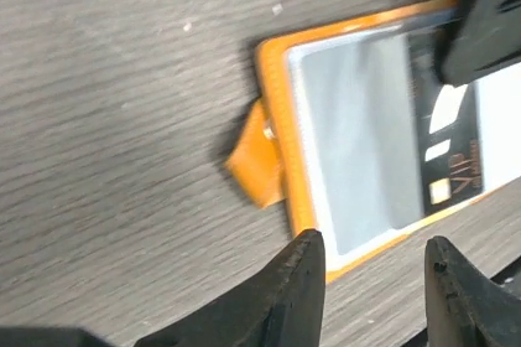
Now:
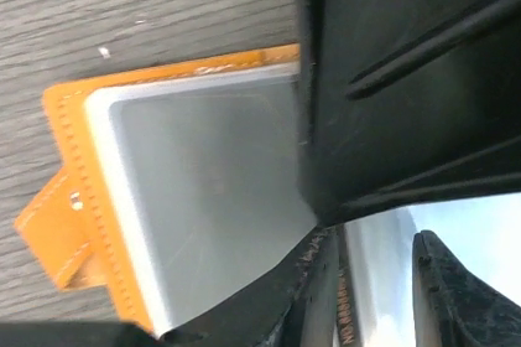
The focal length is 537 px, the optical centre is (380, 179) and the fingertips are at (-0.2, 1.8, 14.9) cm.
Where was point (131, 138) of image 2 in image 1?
[311, 82]
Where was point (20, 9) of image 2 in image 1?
out of view
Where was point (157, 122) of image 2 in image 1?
[322, 67]
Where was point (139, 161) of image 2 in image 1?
[314, 101]
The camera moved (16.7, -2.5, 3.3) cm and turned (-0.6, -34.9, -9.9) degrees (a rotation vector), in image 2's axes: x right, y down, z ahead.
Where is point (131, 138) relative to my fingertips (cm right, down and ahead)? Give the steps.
Same point in image 1: (311, 82)
Lens distortion: small
Corrected for the turn = (311, 82) rotated by (0.6, 34.9, 9.9) degrees = (681, 83)
Shift in x = 681 - 131 = 550 px
Pixels from centre = 681 - 380 = 301 px
Depth = (focal length × move right - pixels from centre × move ahead) / shift = (537 × 16.7 - 301 × 3.3) / 550 = (8967.9 - 993.3) / 550 = 7974.6 / 550 = 14.5 cm
Right of the camera = (x - centre x) × depth / focal length = (131 - 380) × 14.5 / 537 = -6.7 cm
Down from the camera = (y - centre y) × depth / focal length = (138 - 179) × 14.5 / 537 = -1.1 cm
Offset = (right, down, depth) - fingertips = (-6.7, -1.1, 14.5) - (-0.2, 1.8, 14.9) = (-6.5, -2.9, -0.4) cm
If I closed now, would that point be between the fingertips? no
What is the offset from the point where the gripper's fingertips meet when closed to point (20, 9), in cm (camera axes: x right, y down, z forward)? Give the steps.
Same point in image 1: out of view, so can't triangulate
Depth by eye ≈ 14.2 cm
Right of the camera ≈ -9.7 cm
Down from the camera ≈ -4.6 cm
Offset = (right, down, depth) - fingertips = (-9.7, -4.6, 14.2) - (-0.2, 1.8, 14.9) = (-9.5, -6.4, -0.7) cm
If I closed now, would that point be between the fingertips? no
